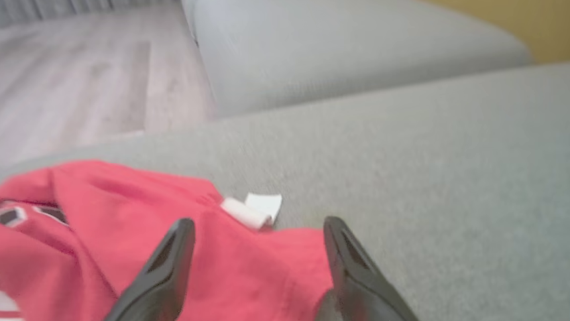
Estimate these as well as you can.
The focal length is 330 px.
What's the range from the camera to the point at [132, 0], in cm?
about 313.1 cm
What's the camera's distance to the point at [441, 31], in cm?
about 66.0 cm
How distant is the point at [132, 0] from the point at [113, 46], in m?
about 1.406 m
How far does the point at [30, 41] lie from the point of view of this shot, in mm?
about 2317 mm
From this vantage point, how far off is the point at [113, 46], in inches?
about 80.0 in
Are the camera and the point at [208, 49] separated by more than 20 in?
yep
